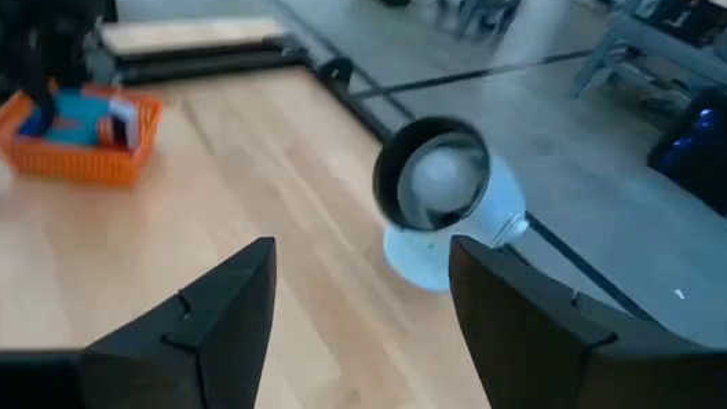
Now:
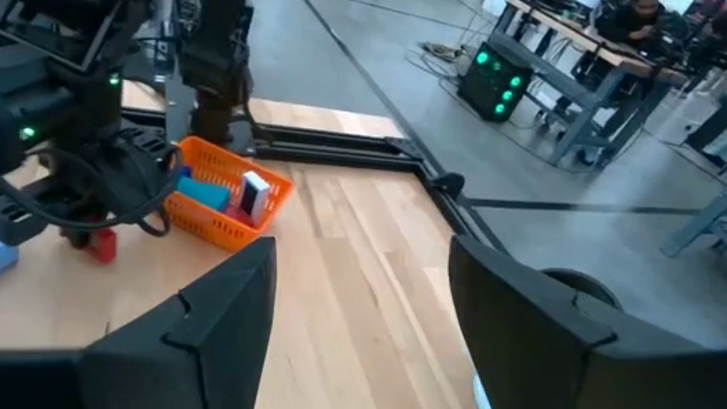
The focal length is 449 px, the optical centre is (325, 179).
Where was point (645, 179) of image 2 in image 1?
[544, 31]
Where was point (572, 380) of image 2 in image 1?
on the gripper
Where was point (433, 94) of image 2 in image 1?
out of view
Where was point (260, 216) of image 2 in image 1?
[137, 145]
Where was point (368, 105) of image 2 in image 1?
[266, 16]
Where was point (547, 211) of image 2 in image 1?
[460, 82]
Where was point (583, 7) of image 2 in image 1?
out of view
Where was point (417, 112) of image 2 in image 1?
[319, 12]
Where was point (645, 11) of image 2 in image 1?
out of view
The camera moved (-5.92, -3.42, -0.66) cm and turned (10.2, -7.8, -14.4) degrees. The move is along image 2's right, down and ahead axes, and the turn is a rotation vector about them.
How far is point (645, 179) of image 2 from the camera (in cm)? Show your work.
Same point in image 1: (544, 31)
Lens distortion: small
Corrected for the turn = (544, 31) rotated by (-10.2, 7.8, 14.4) degrees = (639, 175)
Parallax in x = 639 - 645 = -6 px, too small to triangulate
Estimated depth ≈ 360.3 cm
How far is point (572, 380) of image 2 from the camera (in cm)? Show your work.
Same point in image 1: it moves with the camera, so can't triangulate
Estimated depth ≈ 6.2 cm
